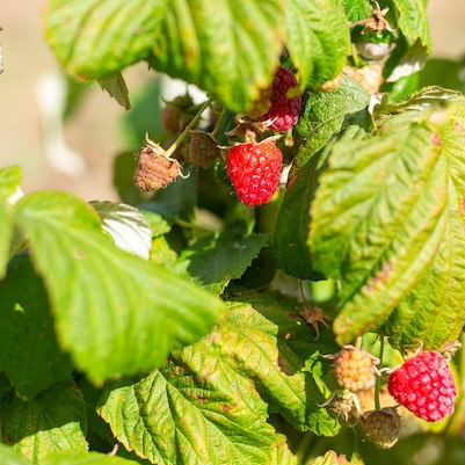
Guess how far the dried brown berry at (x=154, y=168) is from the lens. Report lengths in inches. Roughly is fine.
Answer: It's about 15 in away.
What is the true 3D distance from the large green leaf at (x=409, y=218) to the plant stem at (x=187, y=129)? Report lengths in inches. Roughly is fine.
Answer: approx 3 in
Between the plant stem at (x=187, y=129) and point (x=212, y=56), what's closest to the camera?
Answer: The closer one is point (x=212, y=56).
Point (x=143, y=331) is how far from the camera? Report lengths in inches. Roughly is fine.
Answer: The depth is 13 in.
